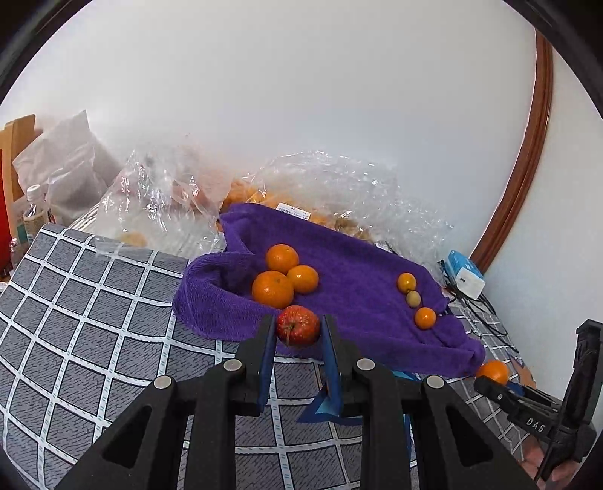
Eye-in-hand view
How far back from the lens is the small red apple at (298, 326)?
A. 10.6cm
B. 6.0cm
A
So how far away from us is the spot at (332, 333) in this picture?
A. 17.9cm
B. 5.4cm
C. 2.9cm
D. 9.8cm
D
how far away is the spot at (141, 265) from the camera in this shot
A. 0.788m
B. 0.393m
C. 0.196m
C
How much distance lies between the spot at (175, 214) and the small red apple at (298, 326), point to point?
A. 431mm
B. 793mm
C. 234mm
C
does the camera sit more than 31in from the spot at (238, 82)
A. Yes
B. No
B
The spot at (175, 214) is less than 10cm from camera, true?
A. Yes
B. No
B
